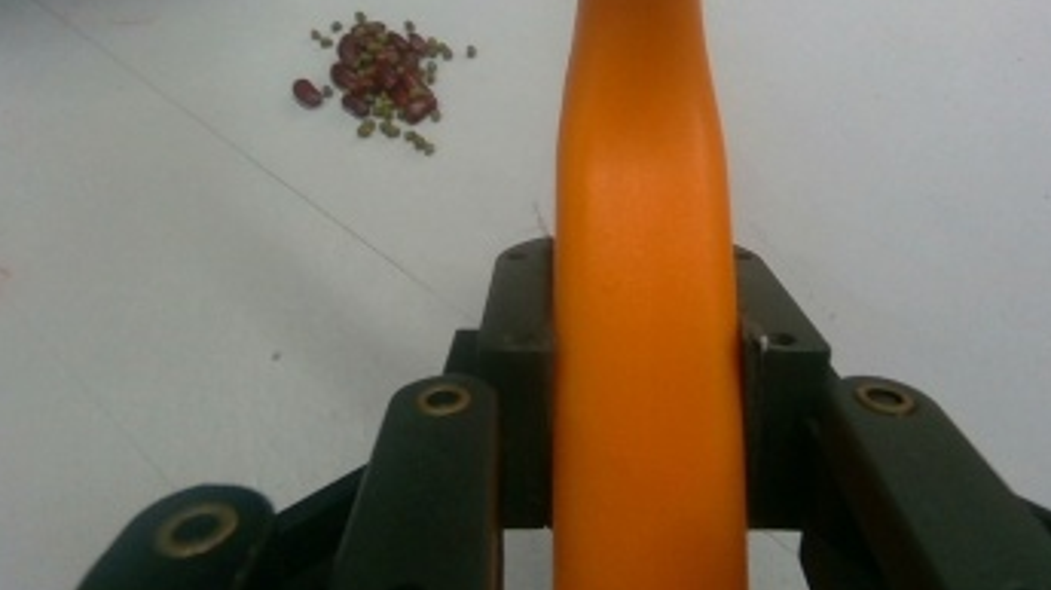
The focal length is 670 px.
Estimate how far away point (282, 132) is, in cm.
26.6
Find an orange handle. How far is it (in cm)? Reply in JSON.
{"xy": [649, 496], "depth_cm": 7.4}
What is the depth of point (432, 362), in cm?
20.8
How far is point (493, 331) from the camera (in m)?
0.08
